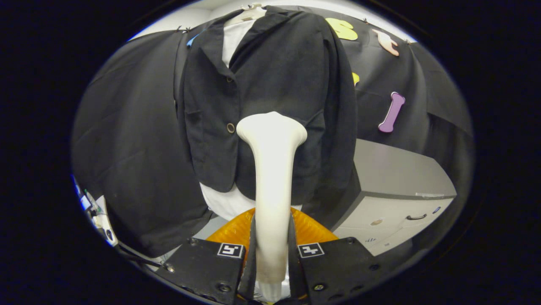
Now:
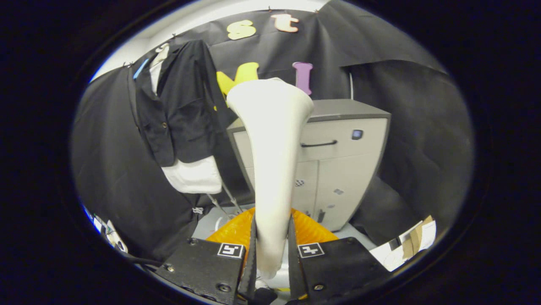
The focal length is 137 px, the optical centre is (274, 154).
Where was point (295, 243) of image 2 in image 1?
on the gripper
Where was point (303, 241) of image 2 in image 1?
on the gripper
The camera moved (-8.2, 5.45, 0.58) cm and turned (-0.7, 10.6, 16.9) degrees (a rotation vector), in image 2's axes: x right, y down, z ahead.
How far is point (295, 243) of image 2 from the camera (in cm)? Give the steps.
Same point in image 1: it moves with the camera, so can't triangulate
Estimated depth ≈ 7.2 cm
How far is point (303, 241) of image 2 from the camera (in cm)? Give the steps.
Same point in image 1: it moves with the camera, so can't triangulate
Estimated depth ≈ 7.7 cm
